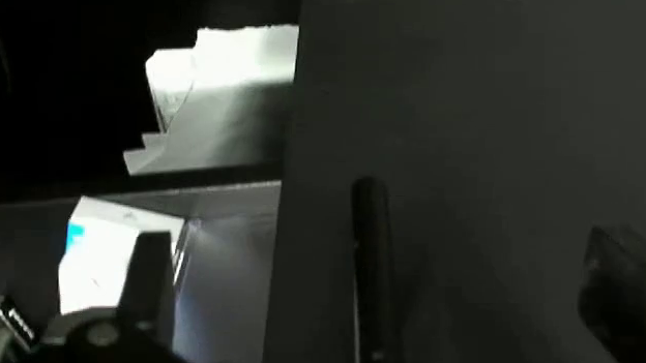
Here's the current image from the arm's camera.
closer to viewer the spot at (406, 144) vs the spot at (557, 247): the spot at (557, 247)
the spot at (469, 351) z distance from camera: 231 mm
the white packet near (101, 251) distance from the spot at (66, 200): 38 mm
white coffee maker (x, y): not in view
